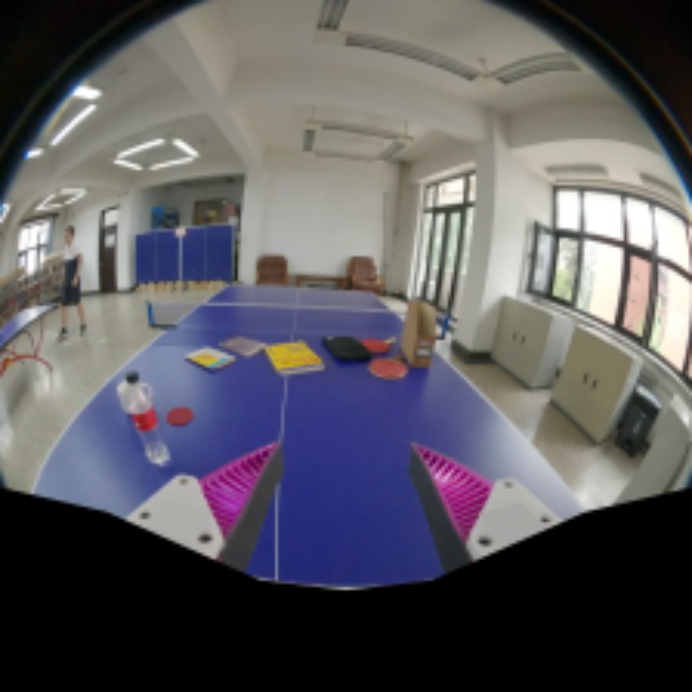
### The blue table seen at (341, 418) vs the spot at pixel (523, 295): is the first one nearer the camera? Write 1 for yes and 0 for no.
1

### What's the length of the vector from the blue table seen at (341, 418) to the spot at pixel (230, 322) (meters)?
Roughly 1.04 metres.

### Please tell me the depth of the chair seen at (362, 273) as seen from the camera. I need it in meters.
Roughly 6.36 metres.

